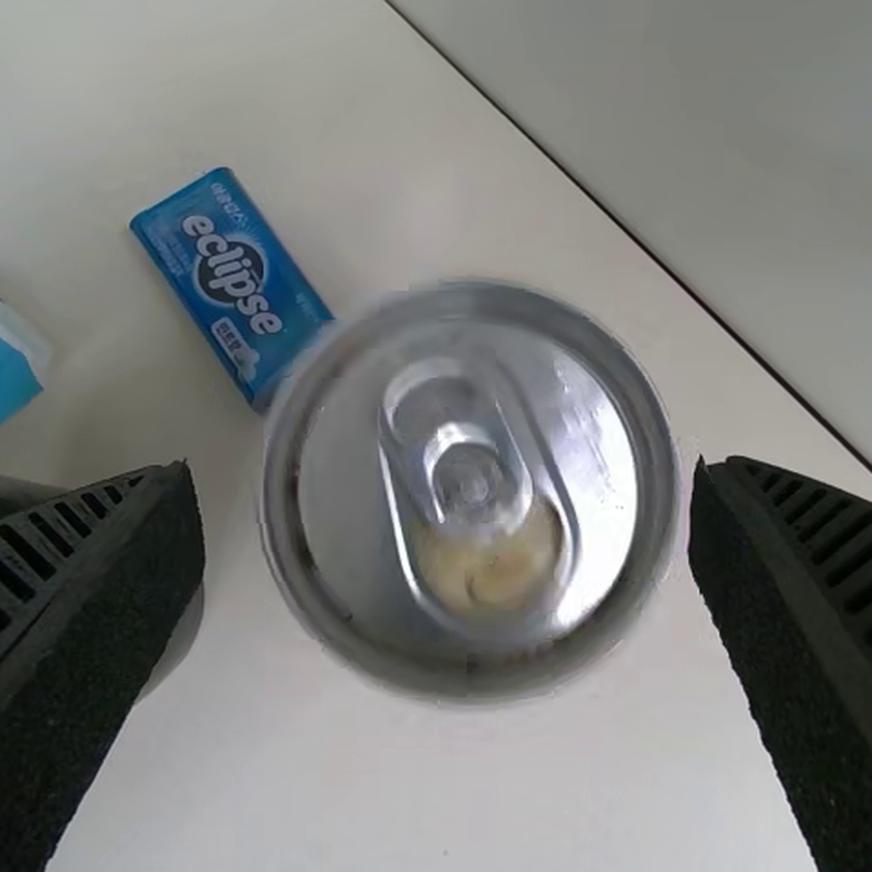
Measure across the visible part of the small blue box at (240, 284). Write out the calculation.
Real size ≈ 3.7 cm
Endpoints: (193, 317), (288, 253)
Size in the image = √((288 − 193)² + (317 − 253)²) = 115 px
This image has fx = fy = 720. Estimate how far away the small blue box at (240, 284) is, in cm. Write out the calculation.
Depth = focal length × real size / size in the image = 720 × 3.7 / 115 = 23.2 cm
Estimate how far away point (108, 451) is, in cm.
24.2
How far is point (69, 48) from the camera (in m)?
0.266
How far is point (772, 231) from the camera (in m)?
0.250
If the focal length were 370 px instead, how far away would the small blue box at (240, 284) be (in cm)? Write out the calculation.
Depth = focal length × real size / size in the image = 370 × 3.7 / 115 = 11.9 cm
